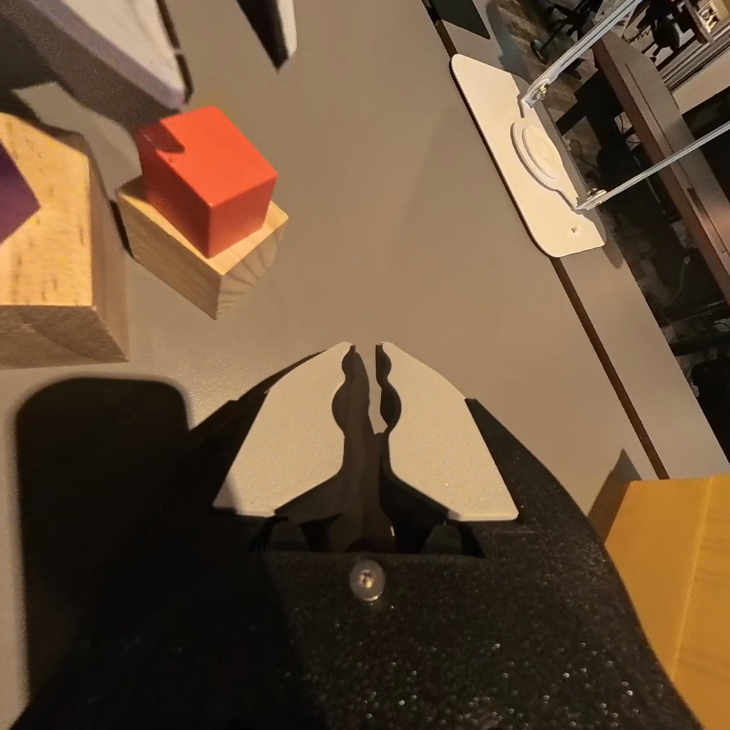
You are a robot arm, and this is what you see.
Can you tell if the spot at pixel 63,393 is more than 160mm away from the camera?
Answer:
no
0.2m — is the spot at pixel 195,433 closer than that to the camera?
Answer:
yes
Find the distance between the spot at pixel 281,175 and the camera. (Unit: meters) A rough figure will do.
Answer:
0.17m
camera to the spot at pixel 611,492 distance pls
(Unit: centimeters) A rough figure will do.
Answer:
24cm
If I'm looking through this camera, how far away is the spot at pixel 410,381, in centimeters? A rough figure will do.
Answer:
10cm
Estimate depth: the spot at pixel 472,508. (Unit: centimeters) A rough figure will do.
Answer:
6cm
